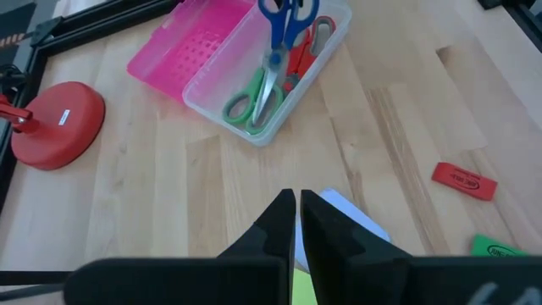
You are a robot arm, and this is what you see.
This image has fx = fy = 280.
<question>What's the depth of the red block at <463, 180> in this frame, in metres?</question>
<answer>0.253 metres.</answer>
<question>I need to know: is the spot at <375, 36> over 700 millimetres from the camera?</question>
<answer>No</answer>
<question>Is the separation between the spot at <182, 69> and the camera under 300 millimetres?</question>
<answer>No</answer>
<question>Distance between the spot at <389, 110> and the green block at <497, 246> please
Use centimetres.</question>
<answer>16.0 centimetres or so.</answer>
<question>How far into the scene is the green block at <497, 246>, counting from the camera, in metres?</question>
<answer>0.226 metres or so.</answer>
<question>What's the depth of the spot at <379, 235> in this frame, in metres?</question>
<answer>Approximately 0.242 metres.</answer>
